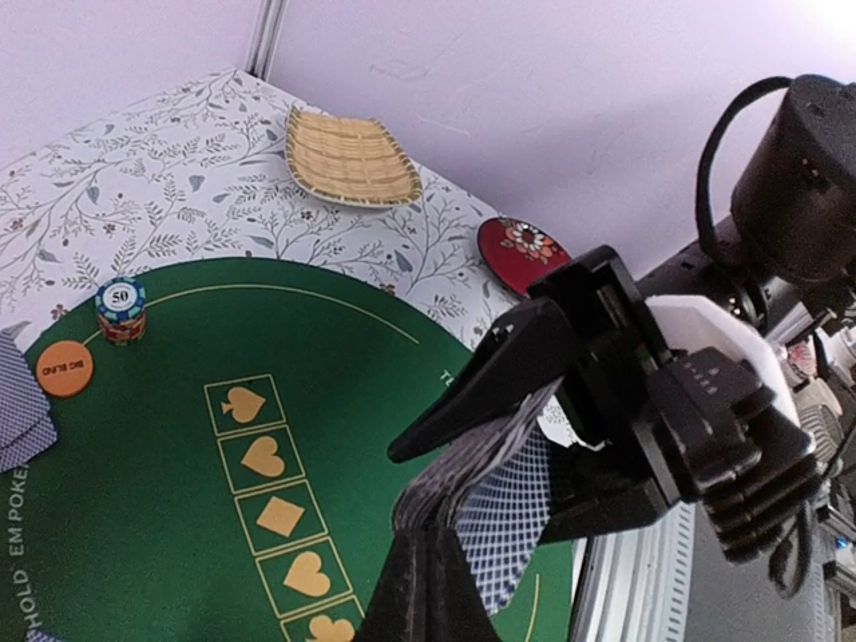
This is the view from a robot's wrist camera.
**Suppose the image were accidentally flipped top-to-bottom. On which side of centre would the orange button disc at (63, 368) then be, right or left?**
Left.

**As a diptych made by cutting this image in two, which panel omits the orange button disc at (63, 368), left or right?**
Right.

